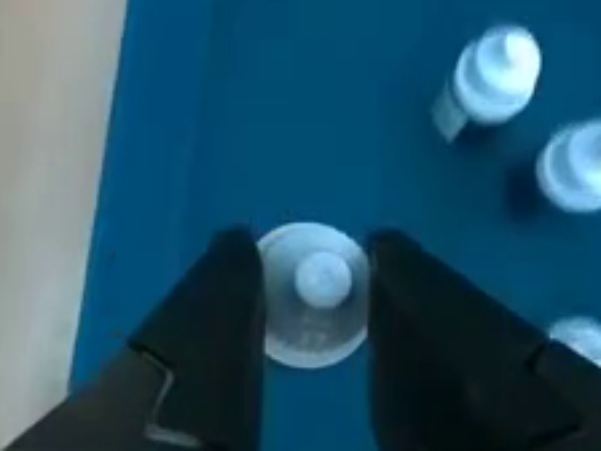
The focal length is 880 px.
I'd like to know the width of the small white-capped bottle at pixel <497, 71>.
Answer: The small white-capped bottle at pixel <497, 71>: about 1.7 centimeters.
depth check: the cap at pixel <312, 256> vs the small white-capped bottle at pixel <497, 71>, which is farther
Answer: The small white-capped bottle is the farther one.
